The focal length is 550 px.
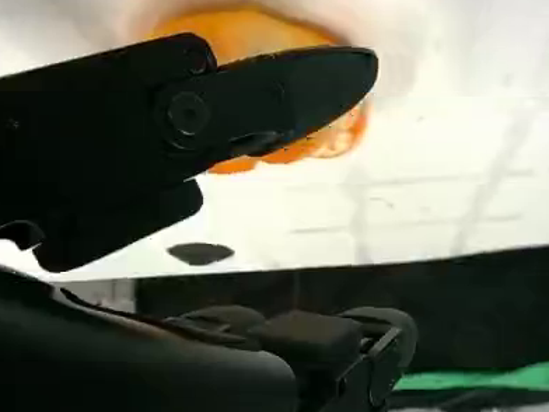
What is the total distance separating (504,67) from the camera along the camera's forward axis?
23.1 centimetres

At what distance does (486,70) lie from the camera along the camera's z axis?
0.768 feet

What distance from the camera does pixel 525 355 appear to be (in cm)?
74.6

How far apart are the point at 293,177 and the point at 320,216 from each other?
77mm

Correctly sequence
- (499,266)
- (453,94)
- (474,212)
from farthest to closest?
(499,266) > (474,212) > (453,94)

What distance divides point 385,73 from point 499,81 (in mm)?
52

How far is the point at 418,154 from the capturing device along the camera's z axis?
31.1 cm

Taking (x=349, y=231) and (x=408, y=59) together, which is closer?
(x=408, y=59)

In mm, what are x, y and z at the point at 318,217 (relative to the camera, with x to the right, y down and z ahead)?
(33, 9, 410)

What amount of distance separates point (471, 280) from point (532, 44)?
60.0cm

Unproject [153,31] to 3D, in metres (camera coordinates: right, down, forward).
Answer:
(-0.045, -0.066, 0.213)

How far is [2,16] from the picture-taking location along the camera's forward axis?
0.679 ft

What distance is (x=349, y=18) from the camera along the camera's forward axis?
8.07 inches

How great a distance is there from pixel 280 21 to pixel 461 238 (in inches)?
12.29

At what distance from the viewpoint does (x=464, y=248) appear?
48.6cm

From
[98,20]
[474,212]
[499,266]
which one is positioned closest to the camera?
[98,20]

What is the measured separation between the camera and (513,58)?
22.5cm

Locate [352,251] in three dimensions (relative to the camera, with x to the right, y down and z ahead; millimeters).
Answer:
(71, 42, 494)

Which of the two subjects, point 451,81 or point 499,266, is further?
point 499,266

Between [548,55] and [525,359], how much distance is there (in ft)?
2.11

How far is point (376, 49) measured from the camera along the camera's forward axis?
222mm

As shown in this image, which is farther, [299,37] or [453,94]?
[453,94]

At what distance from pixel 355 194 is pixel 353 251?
0.448 ft
